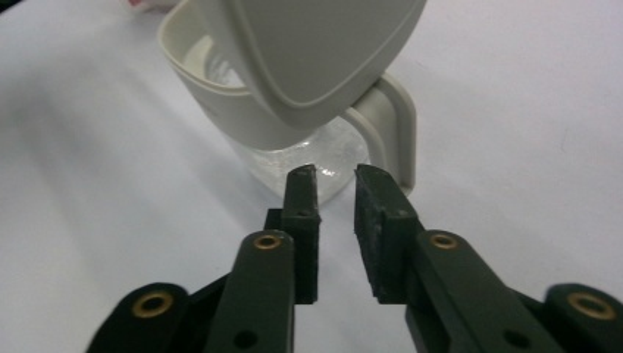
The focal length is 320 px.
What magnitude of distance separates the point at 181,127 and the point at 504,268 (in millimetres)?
236

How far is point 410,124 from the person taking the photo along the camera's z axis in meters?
0.12

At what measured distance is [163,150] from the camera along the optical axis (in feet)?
0.80

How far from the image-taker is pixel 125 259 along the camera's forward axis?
0.21 metres

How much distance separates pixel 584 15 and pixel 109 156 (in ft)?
1.20

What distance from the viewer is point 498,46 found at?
225mm

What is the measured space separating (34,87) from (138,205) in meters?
0.22

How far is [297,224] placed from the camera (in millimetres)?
76

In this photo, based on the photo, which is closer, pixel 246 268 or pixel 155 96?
pixel 246 268

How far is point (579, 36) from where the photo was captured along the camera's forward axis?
0.704ft

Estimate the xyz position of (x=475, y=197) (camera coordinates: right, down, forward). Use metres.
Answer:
(0.091, 0.012, 0.177)

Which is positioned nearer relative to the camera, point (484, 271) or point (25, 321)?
point (484, 271)

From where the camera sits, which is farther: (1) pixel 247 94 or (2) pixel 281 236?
(1) pixel 247 94

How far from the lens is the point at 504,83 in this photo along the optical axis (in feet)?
0.69

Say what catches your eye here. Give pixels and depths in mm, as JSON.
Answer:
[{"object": "raised lid", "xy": [316, 50], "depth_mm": 81}]

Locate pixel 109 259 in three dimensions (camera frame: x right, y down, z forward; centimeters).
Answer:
(-13.2, 5.5, 20.8)

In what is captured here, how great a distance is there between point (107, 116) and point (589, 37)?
1.221 feet

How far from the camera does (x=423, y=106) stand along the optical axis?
0.701 ft
